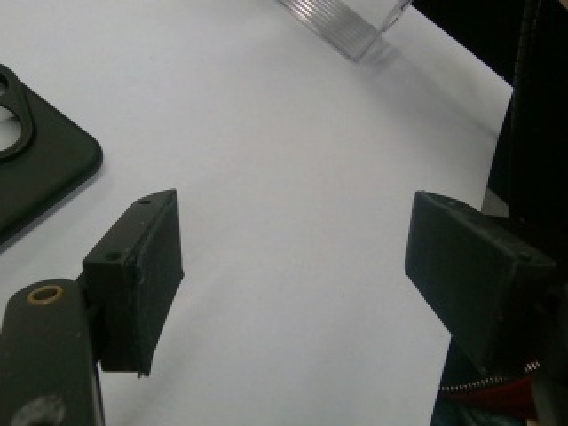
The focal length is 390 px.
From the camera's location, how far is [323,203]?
0.24 m

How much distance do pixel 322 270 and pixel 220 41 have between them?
0.606ft

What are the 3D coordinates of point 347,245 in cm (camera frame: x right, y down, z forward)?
(3.7, 2.0, 23.3)

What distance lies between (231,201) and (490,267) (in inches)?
5.87

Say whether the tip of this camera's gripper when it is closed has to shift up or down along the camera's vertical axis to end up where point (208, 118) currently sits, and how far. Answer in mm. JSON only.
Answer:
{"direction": "up", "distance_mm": 61}

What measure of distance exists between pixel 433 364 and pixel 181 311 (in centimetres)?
14.3

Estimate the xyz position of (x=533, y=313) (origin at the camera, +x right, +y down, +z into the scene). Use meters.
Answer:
(0.046, 0.019, 0.075)

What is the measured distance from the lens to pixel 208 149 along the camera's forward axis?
0.22m

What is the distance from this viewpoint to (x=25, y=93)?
0.17m

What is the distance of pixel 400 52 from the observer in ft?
1.36

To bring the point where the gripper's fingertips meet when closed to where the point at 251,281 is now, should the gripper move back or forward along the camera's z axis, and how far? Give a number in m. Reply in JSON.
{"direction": "forward", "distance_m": 0.077}

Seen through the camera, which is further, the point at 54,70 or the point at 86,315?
the point at 54,70

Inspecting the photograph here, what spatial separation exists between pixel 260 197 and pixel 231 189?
0.02 metres

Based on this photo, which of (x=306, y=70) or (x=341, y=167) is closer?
(x=341, y=167)

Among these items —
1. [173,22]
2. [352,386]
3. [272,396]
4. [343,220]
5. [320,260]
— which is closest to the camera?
[272,396]

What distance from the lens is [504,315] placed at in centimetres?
7.6

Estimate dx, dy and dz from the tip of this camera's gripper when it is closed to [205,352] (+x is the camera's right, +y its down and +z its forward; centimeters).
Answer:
(-3.5, 5.7, 4.9)

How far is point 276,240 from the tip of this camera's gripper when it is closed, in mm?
99

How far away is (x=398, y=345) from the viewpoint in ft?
0.70

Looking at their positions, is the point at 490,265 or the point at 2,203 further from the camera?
the point at 2,203

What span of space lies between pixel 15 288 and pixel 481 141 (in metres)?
0.40

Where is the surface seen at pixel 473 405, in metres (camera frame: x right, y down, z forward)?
(0.111, 0.114, 0.235)

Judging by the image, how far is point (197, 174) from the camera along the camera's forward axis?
208 mm

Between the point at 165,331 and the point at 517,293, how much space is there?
12.9 cm

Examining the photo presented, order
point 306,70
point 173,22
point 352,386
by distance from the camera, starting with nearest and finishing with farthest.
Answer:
point 352,386, point 173,22, point 306,70

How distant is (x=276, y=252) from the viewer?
20.5cm

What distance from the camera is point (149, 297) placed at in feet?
0.26
